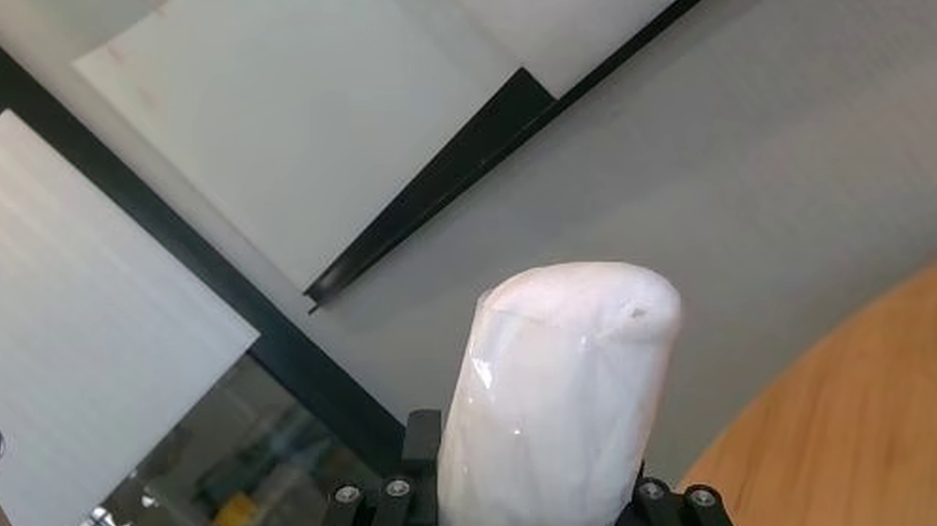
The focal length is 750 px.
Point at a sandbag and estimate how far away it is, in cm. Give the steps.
Position in the image: (555, 389)
Endpoints: (453, 396), (646, 447)
Size in pixels = √((646 - 453)² + (447 - 396)²) = 200 px
Actual size ≈ 3.7 cm
Distance from the camera = focal length · actual size / size in pixels = 750 · 3.7 / 200 = 13.9 cm
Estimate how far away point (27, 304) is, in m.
2.042
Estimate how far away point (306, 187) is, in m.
1.342
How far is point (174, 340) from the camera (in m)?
2.155
